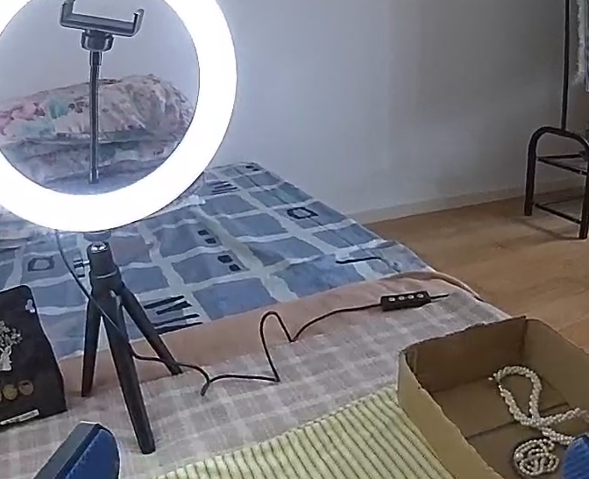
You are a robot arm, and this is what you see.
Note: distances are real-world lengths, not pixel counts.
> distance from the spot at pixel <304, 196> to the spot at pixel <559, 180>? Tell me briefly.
Somewhere around 4.8 ft.
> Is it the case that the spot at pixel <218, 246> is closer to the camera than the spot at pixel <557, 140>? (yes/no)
yes
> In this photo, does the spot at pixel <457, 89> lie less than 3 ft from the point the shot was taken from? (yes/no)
no
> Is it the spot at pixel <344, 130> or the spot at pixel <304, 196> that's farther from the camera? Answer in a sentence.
The spot at pixel <344, 130> is further away.
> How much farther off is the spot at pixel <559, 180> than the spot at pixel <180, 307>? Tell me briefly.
by 4.7 ft
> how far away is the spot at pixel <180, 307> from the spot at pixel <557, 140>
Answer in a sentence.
That's roughly 6.1 ft.
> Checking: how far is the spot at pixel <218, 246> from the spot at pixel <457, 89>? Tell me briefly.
About 4.6 ft, straight-line.
